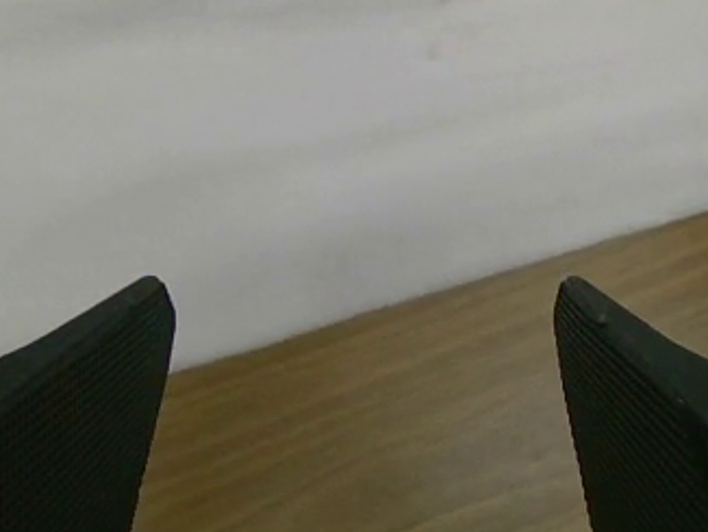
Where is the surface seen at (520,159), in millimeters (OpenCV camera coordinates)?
(52, -33, 263)

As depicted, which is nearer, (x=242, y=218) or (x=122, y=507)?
(x=122, y=507)

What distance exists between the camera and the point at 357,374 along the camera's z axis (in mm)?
258

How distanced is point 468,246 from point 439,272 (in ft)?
0.039

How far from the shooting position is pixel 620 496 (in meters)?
0.112

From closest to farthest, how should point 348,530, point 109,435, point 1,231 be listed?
point 109,435 < point 1,231 < point 348,530

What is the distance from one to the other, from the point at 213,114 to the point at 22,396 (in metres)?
0.160

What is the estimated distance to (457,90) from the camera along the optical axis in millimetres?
259

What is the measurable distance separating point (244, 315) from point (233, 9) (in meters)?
0.089

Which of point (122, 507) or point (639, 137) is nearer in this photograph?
point (122, 507)

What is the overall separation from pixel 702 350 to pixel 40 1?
0.232 meters

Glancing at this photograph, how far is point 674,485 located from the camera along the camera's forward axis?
0.292ft

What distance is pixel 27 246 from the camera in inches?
9.35

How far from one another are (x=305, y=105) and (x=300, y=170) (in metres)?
0.019

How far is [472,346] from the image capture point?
0.265m

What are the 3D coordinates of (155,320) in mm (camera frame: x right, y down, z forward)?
(-33, 9, 145)

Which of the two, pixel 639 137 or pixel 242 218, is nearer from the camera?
pixel 242 218

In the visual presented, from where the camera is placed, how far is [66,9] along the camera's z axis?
9.33 inches

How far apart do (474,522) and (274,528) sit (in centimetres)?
6.1

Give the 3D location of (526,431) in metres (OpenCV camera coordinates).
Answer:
(0.054, 0.051, 0.268)

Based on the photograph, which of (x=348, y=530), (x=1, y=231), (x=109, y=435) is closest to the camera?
(x=109, y=435)

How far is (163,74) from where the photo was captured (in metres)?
0.242

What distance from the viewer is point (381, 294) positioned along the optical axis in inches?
10.11
